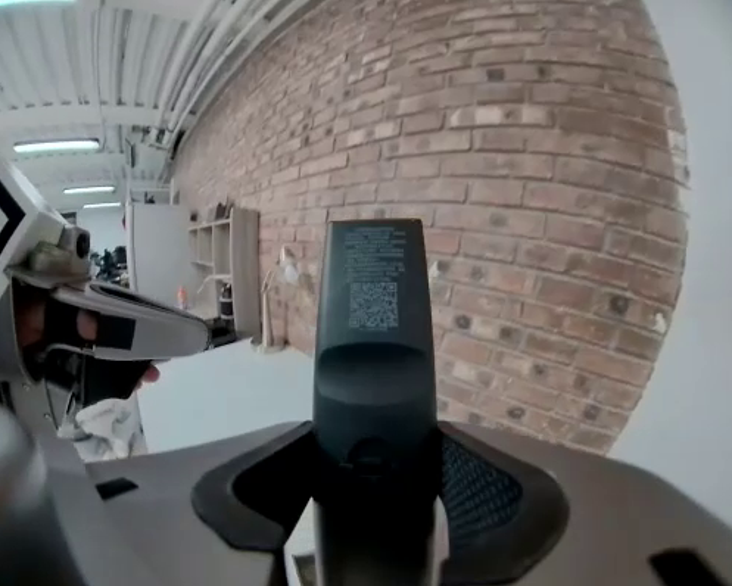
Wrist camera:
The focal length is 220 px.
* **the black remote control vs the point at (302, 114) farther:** the point at (302, 114)
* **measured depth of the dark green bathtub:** no dark green bathtub in view
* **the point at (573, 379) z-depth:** 337 millimetres
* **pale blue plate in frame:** NO
